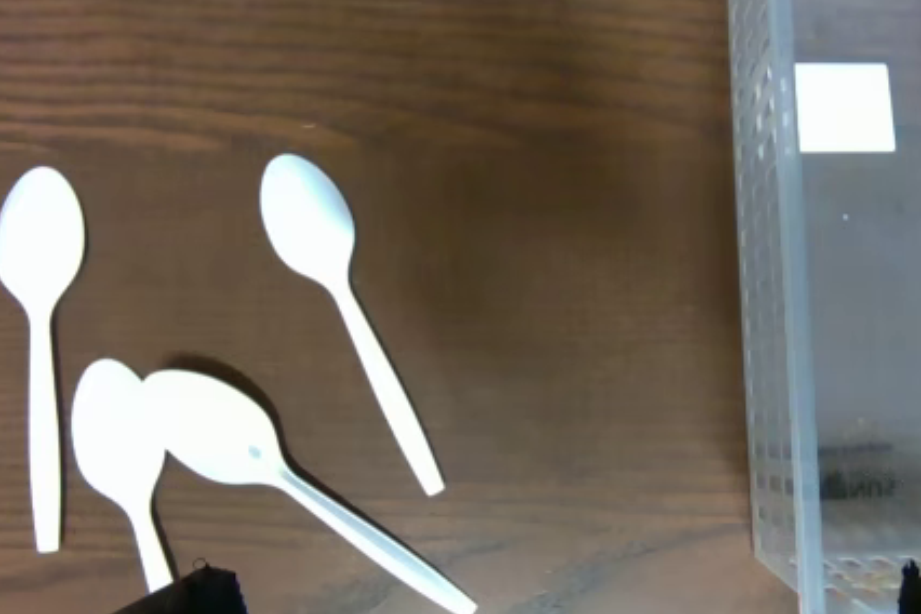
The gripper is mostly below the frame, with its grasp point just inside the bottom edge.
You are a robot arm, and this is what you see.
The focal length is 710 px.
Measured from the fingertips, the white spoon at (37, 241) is 325 millimeters away.
